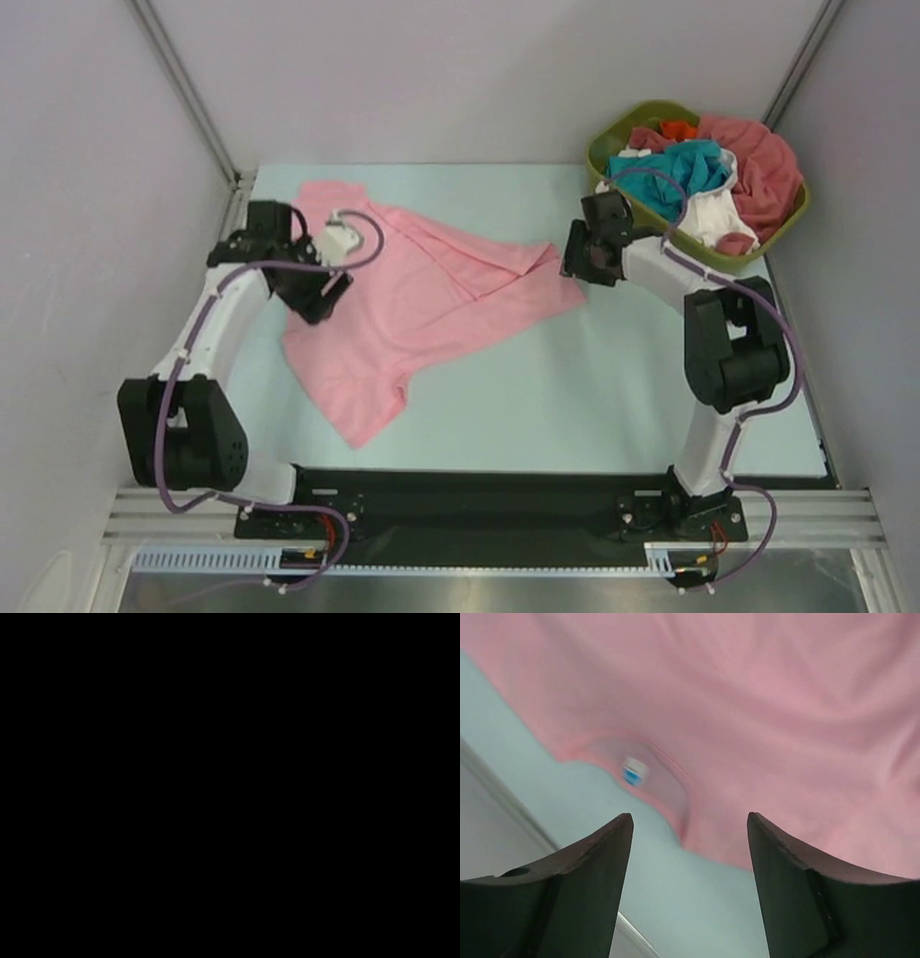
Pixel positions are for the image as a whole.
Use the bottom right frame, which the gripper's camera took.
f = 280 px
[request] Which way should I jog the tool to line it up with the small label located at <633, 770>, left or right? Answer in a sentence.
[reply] With the gripper as reference, the small label located at <633, 770> sits to the left.
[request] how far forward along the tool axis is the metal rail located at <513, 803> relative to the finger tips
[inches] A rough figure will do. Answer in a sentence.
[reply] Depth-wise, along the approach, the metal rail located at <513, 803> lies in front of the fingers by 5 in.
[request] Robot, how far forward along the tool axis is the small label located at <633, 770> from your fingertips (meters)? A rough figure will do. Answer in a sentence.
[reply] The approach-axis offset between the TCP and the small label located at <633, 770> is 0.14 m.
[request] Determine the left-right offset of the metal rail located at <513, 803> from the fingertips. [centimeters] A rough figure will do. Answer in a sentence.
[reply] Relative to the jaws, the side-to-side position of the metal rail located at <513, 803> is 24 cm left.
